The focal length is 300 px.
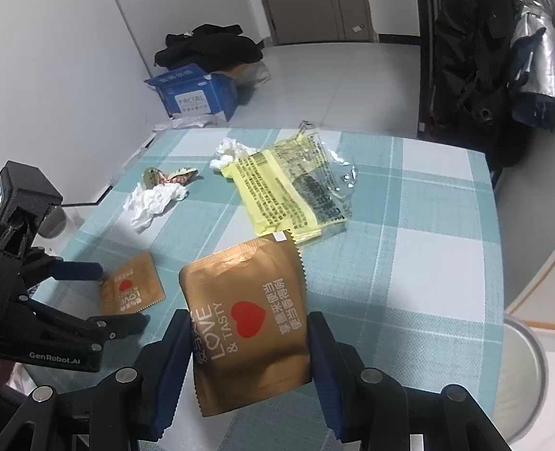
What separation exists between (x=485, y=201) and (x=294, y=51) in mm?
2119

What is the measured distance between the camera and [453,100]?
348mm

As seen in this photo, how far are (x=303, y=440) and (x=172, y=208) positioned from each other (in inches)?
9.58

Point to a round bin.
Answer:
(522, 374)

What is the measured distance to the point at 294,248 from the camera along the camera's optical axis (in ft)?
0.416

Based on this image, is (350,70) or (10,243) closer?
(10,243)

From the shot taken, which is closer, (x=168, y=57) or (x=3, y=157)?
(x=3, y=157)

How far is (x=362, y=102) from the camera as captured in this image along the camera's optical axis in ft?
3.958

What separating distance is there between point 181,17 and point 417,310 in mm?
1676

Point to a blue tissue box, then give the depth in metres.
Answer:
(194, 97), 1.189 metres

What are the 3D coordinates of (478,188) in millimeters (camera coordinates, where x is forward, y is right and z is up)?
(226, 187, 37)

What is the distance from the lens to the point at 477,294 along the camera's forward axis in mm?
167

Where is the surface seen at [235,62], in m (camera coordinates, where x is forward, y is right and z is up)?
(1.170, -0.170, 0.734)

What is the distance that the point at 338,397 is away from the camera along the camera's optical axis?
0.226 ft

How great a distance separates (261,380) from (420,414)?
2.38 inches

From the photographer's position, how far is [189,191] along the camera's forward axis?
0.996 feet

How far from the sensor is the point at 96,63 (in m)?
0.849

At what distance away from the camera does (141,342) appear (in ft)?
0.644

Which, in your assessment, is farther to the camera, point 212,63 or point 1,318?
point 212,63
